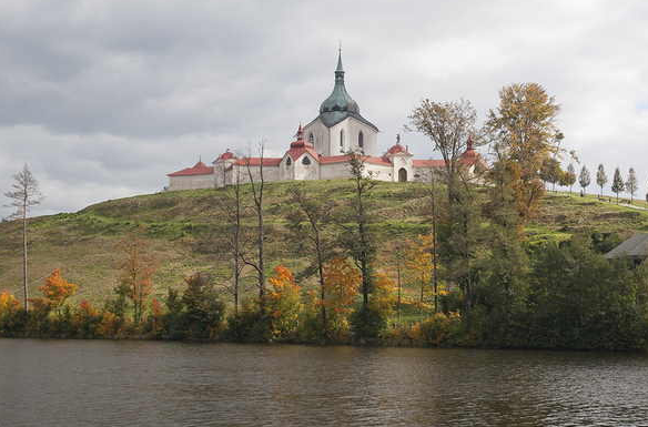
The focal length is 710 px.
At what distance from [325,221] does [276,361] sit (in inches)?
537

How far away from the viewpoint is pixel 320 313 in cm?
4928

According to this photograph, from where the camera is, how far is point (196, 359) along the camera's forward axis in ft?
125

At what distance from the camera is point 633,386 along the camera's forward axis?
91.3 feet

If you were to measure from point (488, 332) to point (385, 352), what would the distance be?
23.0ft

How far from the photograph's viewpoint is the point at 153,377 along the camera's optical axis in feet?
100.0

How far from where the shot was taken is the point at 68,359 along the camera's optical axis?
37881mm

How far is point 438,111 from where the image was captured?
1923 inches

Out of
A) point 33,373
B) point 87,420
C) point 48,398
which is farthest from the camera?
point 33,373

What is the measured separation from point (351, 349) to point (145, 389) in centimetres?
1928

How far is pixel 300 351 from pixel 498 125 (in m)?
22.2

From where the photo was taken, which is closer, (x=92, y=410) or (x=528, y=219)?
(x=92, y=410)

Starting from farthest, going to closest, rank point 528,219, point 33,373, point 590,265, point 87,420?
1. point 528,219
2. point 590,265
3. point 33,373
4. point 87,420

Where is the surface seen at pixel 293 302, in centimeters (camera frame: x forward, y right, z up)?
(4955, -213, -615)

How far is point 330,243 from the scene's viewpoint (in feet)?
160

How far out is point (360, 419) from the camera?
2116cm

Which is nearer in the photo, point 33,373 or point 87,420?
point 87,420

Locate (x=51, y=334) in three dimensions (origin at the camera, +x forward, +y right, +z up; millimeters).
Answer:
(55817, -21548, -9574)

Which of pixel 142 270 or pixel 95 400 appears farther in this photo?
pixel 142 270

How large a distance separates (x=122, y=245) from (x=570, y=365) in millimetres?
41588

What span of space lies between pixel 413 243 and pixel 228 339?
1529 cm

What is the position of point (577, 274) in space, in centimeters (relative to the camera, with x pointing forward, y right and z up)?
(4290, 1495, -359)

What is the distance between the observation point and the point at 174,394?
25.7 meters
